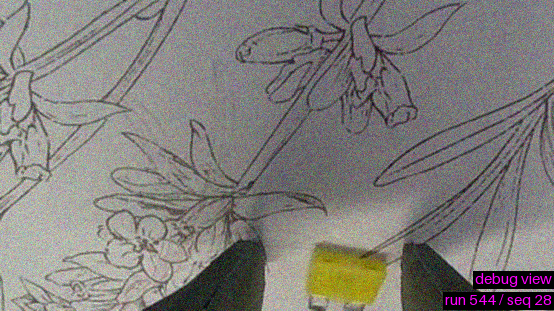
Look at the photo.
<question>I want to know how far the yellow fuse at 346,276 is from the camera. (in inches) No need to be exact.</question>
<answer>6 inches.</answer>
